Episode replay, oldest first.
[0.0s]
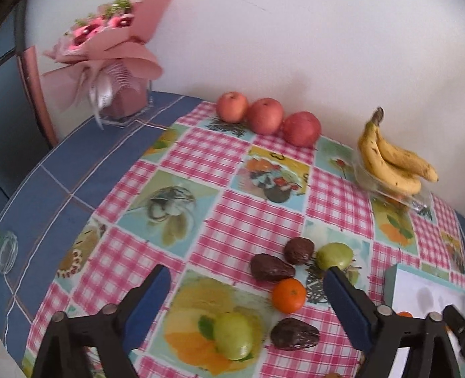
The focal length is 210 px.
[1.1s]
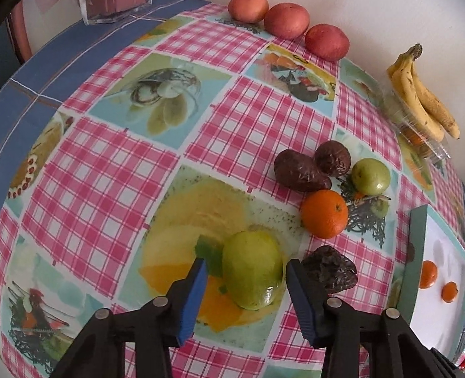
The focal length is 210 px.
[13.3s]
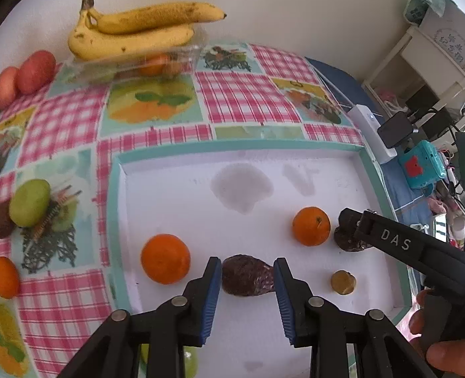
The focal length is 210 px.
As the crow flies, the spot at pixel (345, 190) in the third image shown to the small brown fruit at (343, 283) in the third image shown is 10.9 cm.
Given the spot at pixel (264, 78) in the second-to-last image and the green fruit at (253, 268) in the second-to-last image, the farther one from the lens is the spot at pixel (264, 78) in the second-to-last image.
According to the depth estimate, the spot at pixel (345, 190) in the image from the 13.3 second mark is 21.1 cm from the camera.
